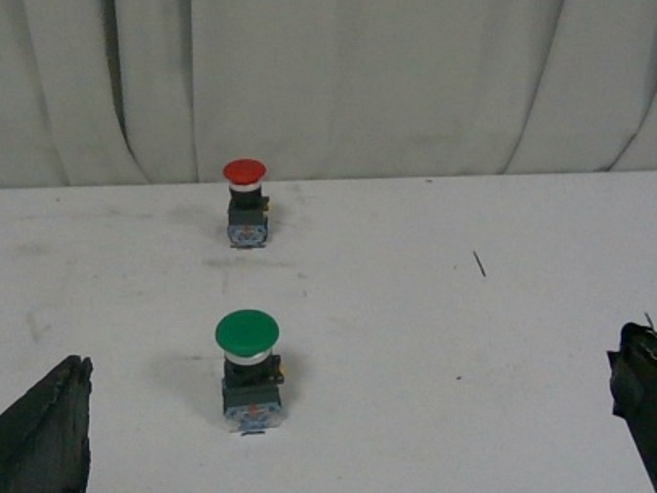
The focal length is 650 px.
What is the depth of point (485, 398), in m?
0.44
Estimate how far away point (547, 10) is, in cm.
59.9
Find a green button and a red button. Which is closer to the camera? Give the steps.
Green button: pixel (247, 331), depth ~ 41.0 cm
Red button: pixel (244, 172), depth ~ 56.2 cm
Depths: 41.0 < 56.2
Closer to the camera: green button
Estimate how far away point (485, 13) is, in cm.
59.4
